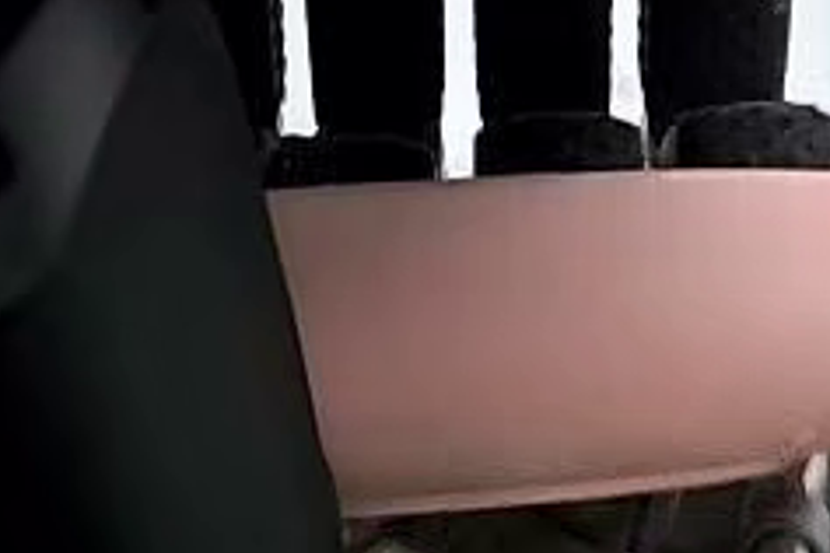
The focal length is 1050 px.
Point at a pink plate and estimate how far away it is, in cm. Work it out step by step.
Position in the image: (555, 334)
Endpoints: (666, 174), (686, 485)
Span in the image = √((686 - 666)² + (485 - 174)²) = 312 px
True span ≈ 2.7 cm
Depth = focal length · true span / span in the image = 1050 · 2.7 / 312 = 9.1 cm
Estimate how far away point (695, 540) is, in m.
0.096
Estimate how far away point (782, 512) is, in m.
0.093
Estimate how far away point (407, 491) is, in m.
0.084
